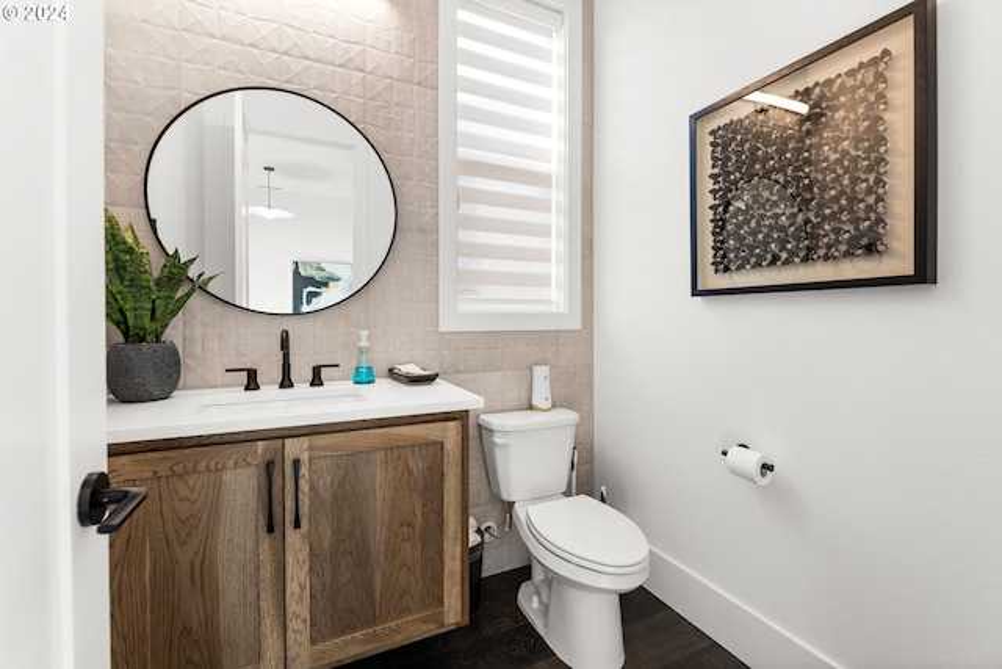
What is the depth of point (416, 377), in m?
1.702
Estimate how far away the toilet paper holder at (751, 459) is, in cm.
146.5
